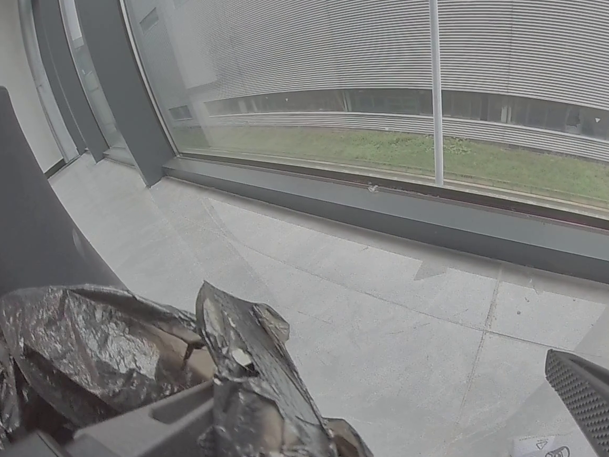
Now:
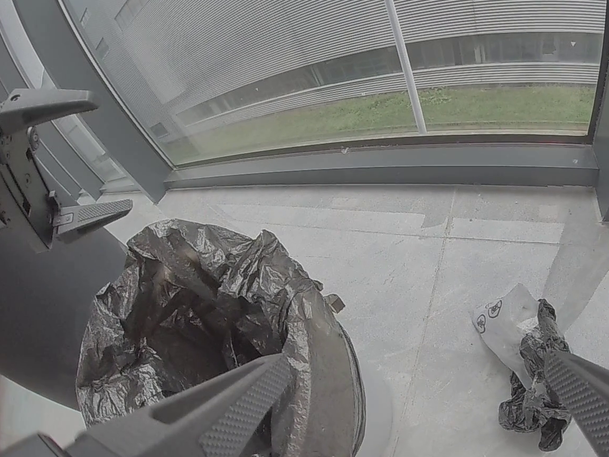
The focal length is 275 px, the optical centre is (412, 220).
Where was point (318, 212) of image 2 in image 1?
[325, 255]
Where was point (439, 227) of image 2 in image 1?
[477, 315]
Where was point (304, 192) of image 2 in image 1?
[312, 225]
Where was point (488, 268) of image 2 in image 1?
[536, 383]
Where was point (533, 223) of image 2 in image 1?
[593, 329]
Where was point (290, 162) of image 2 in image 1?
[304, 185]
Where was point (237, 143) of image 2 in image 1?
[249, 147]
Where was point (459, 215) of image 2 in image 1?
[504, 303]
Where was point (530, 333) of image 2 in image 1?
out of view
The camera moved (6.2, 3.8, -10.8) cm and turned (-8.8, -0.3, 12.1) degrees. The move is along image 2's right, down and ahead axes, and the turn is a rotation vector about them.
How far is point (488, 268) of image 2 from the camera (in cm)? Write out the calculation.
Same point in image 1: (536, 383)
Lens distortion: too large to triangulate
Depth by eye ≈ 40.4 cm
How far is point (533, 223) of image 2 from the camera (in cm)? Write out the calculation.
Same point in image 1: (593, 329)
Lens distortion: too large to triangulate
Depth by eye ≈ 43.4 cm
